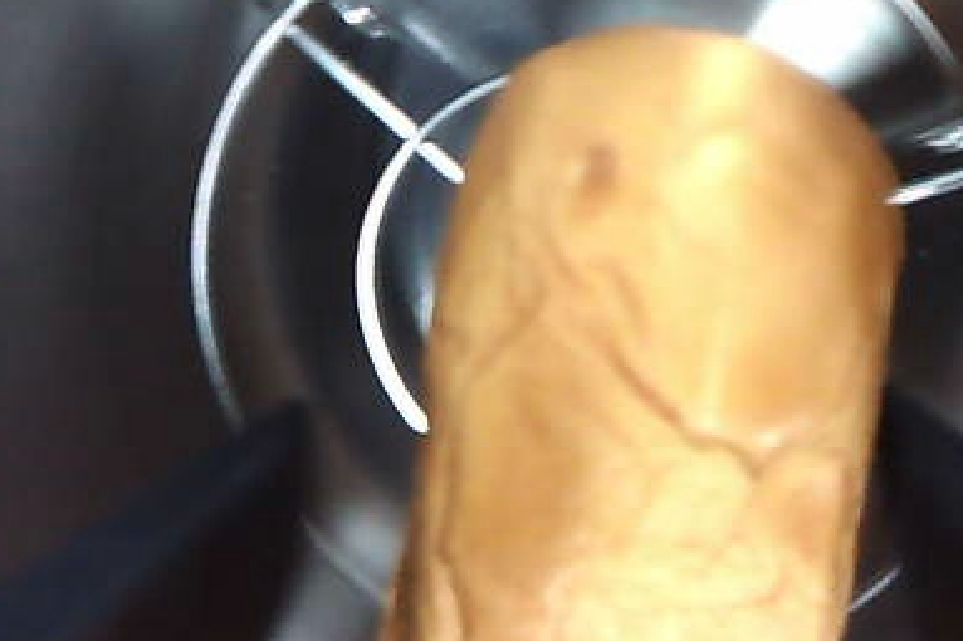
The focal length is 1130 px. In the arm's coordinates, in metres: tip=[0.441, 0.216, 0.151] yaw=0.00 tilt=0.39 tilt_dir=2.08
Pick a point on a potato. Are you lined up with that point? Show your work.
Potato: pixel (649, 418)
Where the gripper would land: (599, 434)
Gap right in the image ≈ 0.009 m
Gap up in the image ≈ 0.008 m
Image right, in the arm's axes = (cos(yaw), sin(yaw)) = (cos(0.00), sin(0.00)) = (1.000, 0.000)
Image up, in the arm's axes = (-sin(yaw), cos(yaw)) = (0.000, 1.000)
Move = gap right × image right + gap up × image up = 0.009 × (1.000, 0.000) + 0.008 × (0.000, 1.000) = (0.009, 0.008) m
Target = tip + move = (0.441, 0.216) + (0.009, 0.008) = (0.450, 0.224) m
Distance to move = √(0.009² + 0.008²) = 0.012 m
Lined up (within 0.02 m)? 0.012 < 0.02, so yes
